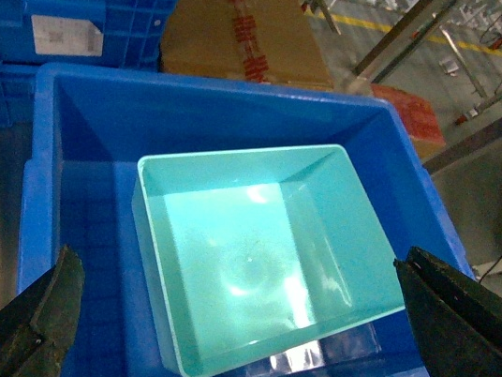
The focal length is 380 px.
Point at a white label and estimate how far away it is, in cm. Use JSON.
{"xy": [57, 36], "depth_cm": 53.5}
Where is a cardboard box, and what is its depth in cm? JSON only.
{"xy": [200, 45], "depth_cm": 73.1}
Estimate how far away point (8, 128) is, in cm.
65.9
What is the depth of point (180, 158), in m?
0.453
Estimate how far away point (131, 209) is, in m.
0.518
